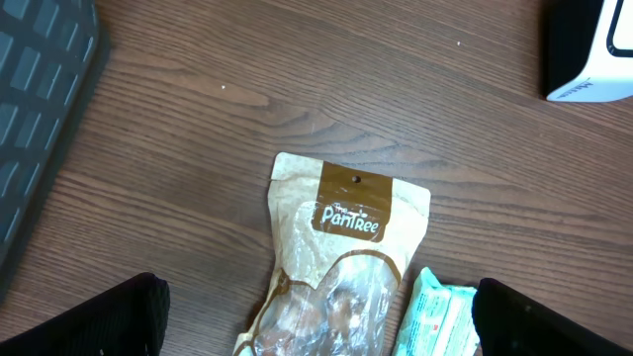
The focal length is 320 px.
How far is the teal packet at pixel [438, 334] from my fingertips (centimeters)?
Roughly 25 cm
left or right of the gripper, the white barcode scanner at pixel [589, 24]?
Right
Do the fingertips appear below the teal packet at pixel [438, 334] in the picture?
No
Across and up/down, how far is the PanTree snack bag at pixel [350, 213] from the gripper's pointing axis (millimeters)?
Right 30 mm; down 80 mm
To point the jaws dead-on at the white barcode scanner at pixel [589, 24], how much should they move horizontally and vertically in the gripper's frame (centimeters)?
Right 24 cm; up 7 cm
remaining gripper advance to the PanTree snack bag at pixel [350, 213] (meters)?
Roughly 0.17 m
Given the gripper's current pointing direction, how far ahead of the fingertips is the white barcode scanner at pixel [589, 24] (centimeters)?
Roughly 24 cm
